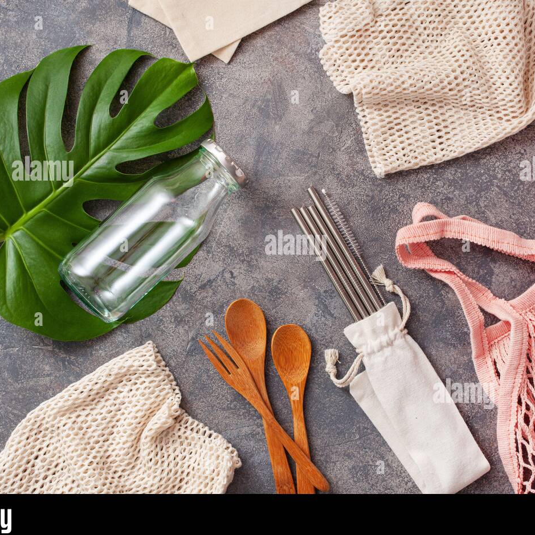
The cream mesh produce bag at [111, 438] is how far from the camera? 65.6cm.
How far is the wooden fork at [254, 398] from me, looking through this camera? 65.3cm.
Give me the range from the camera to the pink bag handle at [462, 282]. 66.2cm.
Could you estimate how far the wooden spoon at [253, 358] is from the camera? 66.5cm.
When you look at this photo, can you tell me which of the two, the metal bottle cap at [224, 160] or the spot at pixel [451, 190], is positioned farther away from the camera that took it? The spot at pixel [451, 190].
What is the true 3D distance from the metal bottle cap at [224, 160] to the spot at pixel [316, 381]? 23.1cm.
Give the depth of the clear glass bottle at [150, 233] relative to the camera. 63.6cm.
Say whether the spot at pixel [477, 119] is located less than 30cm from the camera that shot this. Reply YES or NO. NO.
